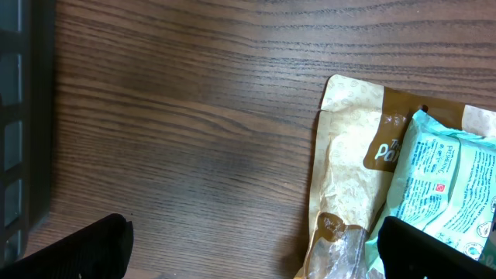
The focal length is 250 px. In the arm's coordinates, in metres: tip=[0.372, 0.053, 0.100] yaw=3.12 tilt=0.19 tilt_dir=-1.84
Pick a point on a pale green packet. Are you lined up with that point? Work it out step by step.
Pale green packet: pixel (442, 194)
Spot straight below the gripper: (241, 146)
Gap right in the image ≈ 0.140 m
Gap up in the image ≈ -0.024 m
Image right, in the arm's axes = (cos(yaw), sin(yaw)) = (cos(3.12), sin(3.12)) = (-1.000, 0.022)
Image up, in the arm's axes = (-sin(yaw), cos(yaw)) = (-0.022, -1.000)
Move = gap right × image right + gap up × image up = 0.140 × (-1.000, 0.022) + (-0.024) × (-0.022, -1.000) = (-0.139, 0.027) m
Goal = tip + move = (0.372, 0.053) + (-0.139, 0.027) = (0.233, 0.080) m
Distance to move = √((-0.139)² + 0.027²) = 0.142 m
Lined up (within 0.02 m)? 0.142 ≥ 0.02, so no
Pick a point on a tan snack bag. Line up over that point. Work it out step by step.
Tan snack bag: pixel (367, 111)
Spot straight below the gripper: (241, 146)
Gap right in the image ≈ 0.094 m
Gap up in the image ≈ 0.029 m
Image right, in the arm's axes = (cos(yaw), sin(yaw)) = (cos(3.12), sin(3.12)) = (-1.000, 0.022)
Image up, in the arm's axes = (-sin(yaw), cos(yaw)) = (-0.022, -1.000)
Move = gap right × image right + gap up × image up = 0.094 × (-1.000, 0.022) + 0.029 × (-0.022, -1.000) = (-0.095, -0.027) m
Goal = tip + move = (0.372, 0.053) + (-0.095, -0.027) = (0.277, 0.026) m
Distance to move = √((-0.095)² + (-0.027)²) = 0.099 m
Lined up to begin with (within 0.02 m)? 0.099 ≥ 0.02, so no
